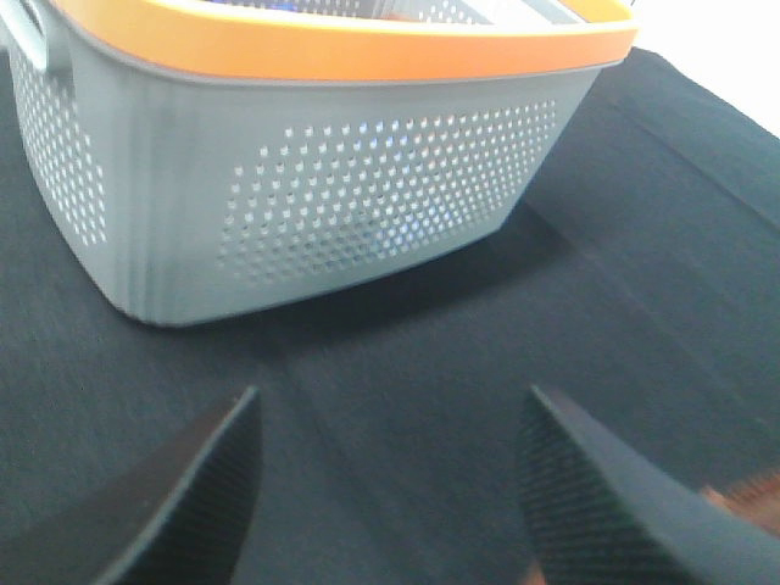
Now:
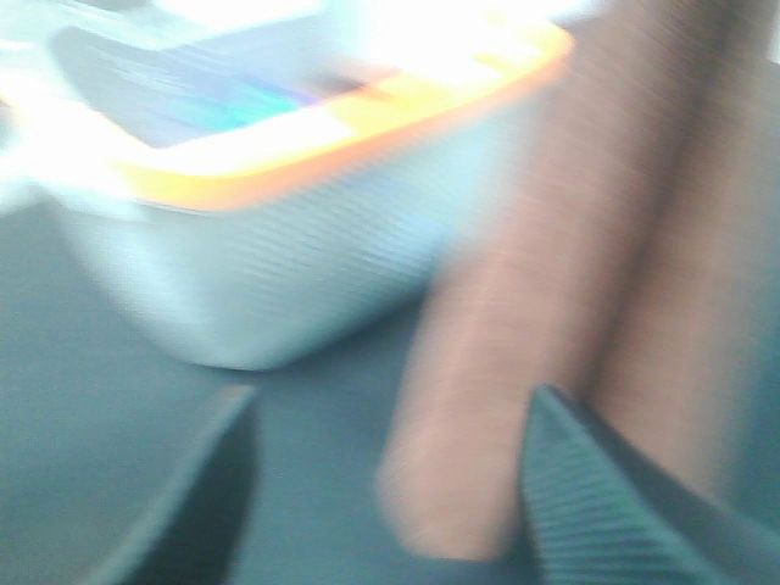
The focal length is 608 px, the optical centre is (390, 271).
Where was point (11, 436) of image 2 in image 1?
out of view
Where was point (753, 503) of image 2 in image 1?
out of view
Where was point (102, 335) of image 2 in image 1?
out of view
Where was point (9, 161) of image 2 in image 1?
out of view
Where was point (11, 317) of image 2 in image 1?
out of view
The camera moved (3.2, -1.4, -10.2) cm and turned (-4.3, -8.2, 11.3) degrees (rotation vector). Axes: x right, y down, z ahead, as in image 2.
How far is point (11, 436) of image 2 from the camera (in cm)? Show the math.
Match in image 1: out of view, so can't triangulate
Depth by eye: about 38.2 cm
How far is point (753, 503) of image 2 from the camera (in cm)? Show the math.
Match in image 1: out of view, so can't triangulate
Depth by eye: about 36.5 cm
